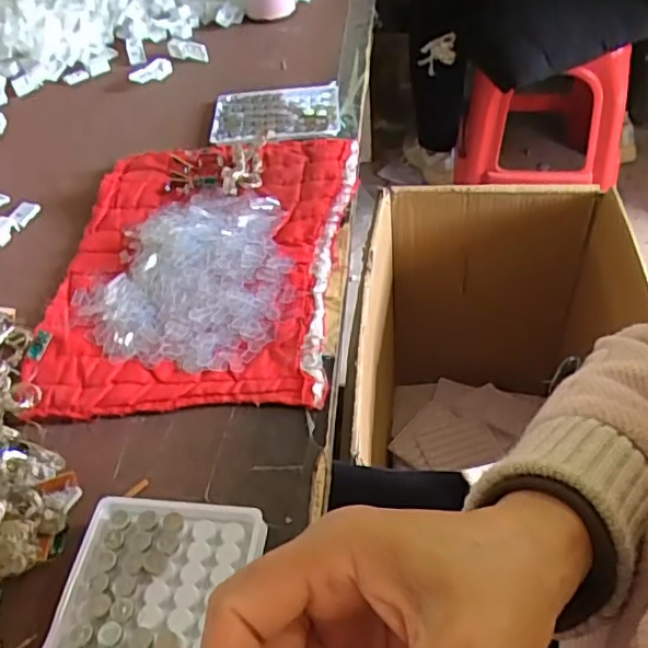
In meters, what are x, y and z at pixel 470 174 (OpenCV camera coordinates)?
(0.357, -0.365, 1.548)

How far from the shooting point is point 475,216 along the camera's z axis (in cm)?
92.7

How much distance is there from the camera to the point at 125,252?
52.3cm

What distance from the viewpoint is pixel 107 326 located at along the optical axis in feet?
1.53

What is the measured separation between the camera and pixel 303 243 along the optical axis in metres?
0.51

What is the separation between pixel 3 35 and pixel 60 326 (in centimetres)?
52.0

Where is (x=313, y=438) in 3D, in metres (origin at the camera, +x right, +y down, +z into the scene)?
(-0.007, 0.072, 0.397)

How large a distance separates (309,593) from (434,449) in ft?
2.96

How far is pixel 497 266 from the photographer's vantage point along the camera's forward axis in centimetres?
100.1

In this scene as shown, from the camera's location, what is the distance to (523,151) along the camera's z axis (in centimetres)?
174.1

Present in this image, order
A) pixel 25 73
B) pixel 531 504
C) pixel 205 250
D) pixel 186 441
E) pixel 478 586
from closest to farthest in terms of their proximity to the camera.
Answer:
pixel 478 586 → pixel 531 504 → pixel 186 441 → pixel 205 250 → pixel 25 73

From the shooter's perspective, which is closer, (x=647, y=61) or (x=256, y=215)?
(x=256, y=215)

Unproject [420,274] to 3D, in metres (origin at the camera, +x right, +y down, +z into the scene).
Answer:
(0.158, -0.081, 1.029)

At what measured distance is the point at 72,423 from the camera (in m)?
0.42

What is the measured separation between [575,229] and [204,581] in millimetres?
800

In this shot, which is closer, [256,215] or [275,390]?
[275,390]

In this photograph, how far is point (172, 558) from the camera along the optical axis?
0.33m

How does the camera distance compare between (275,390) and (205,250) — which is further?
(205,250)

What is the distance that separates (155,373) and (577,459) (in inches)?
11.18

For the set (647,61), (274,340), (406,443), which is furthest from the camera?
(647,61)

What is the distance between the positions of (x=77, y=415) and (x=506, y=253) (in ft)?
2.42

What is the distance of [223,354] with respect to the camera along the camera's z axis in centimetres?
44.1

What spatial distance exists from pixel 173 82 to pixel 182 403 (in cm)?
49.7
